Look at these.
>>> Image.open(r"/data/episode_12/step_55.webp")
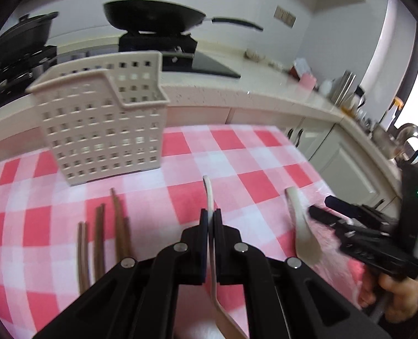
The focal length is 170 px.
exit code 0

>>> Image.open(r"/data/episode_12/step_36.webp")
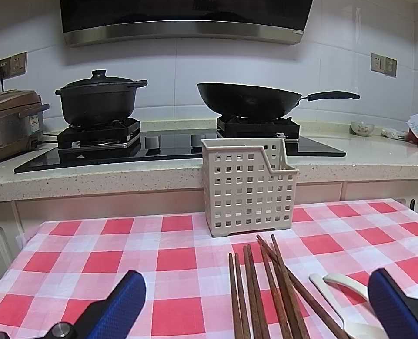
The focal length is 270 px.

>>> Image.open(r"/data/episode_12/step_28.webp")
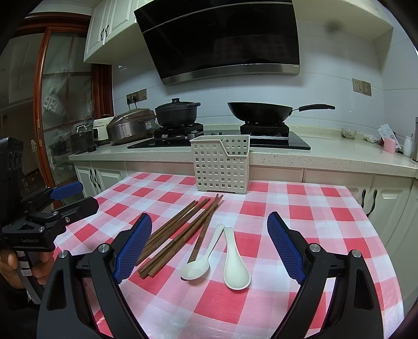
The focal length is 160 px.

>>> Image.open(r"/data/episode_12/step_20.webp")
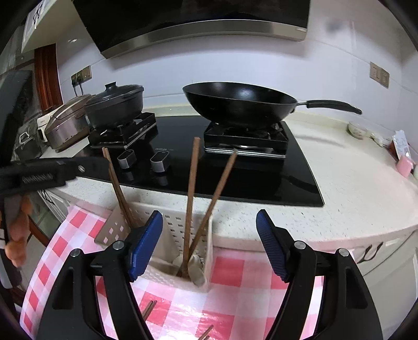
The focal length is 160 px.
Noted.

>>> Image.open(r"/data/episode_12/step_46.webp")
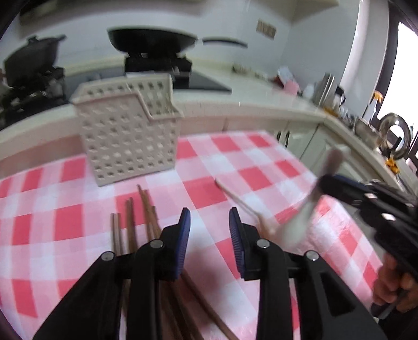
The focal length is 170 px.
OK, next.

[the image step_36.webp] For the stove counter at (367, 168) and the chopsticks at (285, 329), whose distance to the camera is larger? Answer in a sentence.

Looking at the stove counter at (367, 168) and the chopsticks at (285, 329), the one further back is the stove counter.

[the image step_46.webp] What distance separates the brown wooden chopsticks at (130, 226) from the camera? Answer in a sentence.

The brown wooden chopsticks at (130, 226) appears at a camera distance of 7.6 inches.

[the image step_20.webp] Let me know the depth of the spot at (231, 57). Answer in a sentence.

Looking through the camera, the spot at (231, 57) is about 21.6 inches away.

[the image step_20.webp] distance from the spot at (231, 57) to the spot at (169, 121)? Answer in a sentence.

Measured in 3D, the distance from the spot at (231, 57) to the spot at (169, 121) is 15.1 inches.

